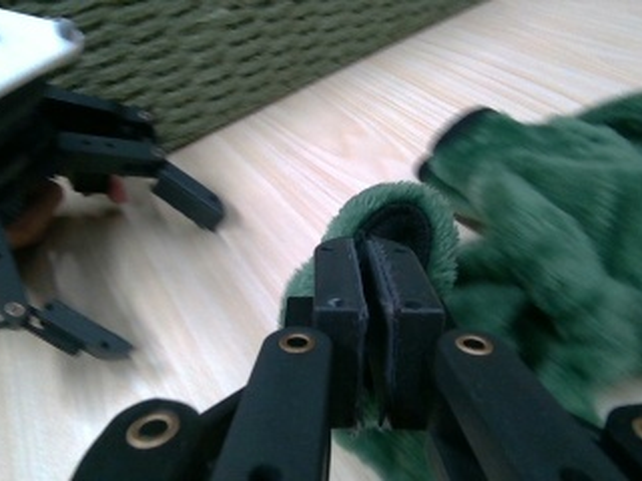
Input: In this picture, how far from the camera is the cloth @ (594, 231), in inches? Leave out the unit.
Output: 6.0
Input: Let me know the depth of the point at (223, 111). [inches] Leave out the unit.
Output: 12.0
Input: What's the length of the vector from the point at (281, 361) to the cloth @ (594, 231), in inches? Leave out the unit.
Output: 5.3
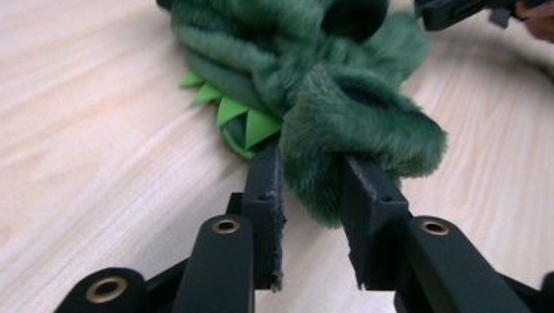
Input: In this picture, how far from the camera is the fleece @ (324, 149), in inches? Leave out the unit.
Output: 4.0
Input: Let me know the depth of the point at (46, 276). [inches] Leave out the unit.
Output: 4.9
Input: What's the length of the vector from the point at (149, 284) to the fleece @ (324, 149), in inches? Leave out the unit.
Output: 2.4
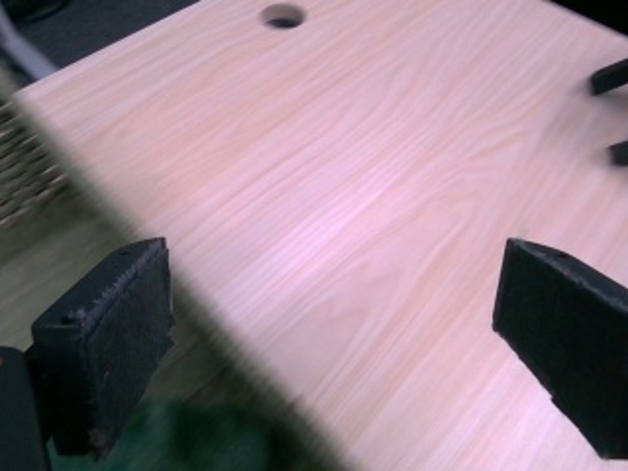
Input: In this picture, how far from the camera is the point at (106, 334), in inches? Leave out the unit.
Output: 2.7
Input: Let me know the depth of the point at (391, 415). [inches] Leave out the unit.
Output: 10.3
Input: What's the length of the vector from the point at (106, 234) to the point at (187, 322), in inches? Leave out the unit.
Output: 3.8
